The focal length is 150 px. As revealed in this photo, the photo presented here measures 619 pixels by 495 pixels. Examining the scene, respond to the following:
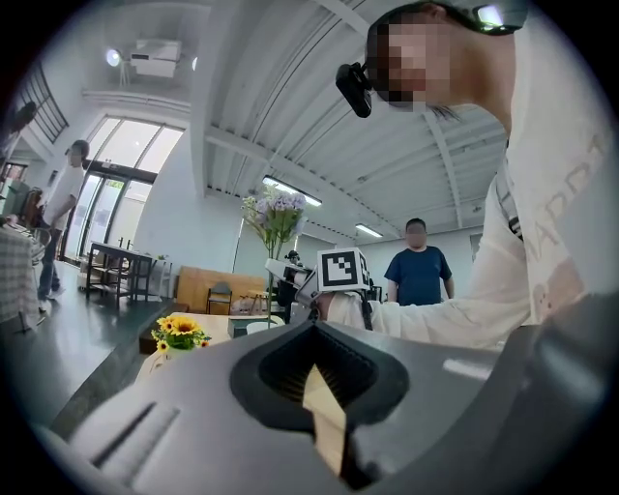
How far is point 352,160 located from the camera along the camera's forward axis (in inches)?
79.49

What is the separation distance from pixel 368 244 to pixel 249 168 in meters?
4.264

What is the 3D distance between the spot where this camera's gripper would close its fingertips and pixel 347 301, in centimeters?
13.4

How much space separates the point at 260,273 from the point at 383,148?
380.2 centimetres

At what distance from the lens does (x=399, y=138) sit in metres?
1.473

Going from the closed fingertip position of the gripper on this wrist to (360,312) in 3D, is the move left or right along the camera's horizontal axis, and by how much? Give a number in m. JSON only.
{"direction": "right", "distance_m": 0.074}

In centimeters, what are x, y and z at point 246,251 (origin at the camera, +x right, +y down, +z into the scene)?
(-169.8, 8.7, 362.5)

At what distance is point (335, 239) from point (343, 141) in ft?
11.593

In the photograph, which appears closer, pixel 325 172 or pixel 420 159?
pixel 420 159

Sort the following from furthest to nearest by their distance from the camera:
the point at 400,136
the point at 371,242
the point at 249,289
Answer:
the point at 371,242
the point at 249,289
the point at 400,136

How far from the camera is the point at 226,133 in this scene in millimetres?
1558

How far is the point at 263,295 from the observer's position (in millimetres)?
2809

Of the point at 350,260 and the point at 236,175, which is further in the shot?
the point at 236,175

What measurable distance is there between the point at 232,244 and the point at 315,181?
249.9cm

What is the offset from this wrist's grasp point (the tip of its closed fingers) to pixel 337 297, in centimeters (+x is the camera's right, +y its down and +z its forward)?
(3.5, 2.7, 12.2)

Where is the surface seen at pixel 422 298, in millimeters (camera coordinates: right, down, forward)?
(947, 426, 1038)

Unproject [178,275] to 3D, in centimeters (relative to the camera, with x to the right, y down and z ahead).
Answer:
(-286.9, 57.5, 249.2)

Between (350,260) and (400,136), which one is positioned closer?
(350,260)

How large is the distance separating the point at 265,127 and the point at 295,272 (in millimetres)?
2188

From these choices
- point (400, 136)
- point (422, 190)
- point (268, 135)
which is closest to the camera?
point (400, 136)

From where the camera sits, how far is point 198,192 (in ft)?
8.989

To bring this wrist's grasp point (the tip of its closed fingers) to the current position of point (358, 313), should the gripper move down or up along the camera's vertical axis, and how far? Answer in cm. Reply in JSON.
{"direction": "down", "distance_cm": 5.4}

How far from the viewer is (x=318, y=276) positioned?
0.729 feet

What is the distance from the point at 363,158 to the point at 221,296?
3755 millimetres

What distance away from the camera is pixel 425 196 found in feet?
8.239

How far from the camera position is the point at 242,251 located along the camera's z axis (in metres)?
3.564

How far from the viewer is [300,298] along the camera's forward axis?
241mm
